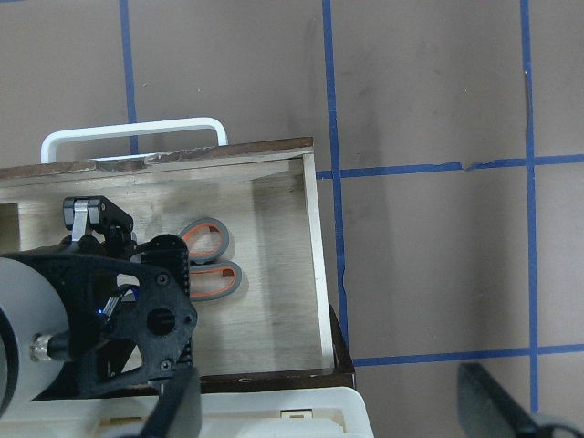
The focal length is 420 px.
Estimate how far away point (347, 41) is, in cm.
51.3
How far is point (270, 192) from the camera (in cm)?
41.4
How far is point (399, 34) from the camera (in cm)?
51.3
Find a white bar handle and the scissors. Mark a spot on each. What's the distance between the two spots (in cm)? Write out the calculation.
White bar handle: at (59, 137), depth ≈ 38.6 cm
Scissors: at (205, 237), depth ≈ 41.6 cm
Offset in the image plane ≈ 15.8 cm
Depth offset = 41.6 - 38.6 = 3.0 cm
Straight-line distance = √(offset in the image plane² + depth offset²) = √(15.8² + 3.0²) = 16.1 cm
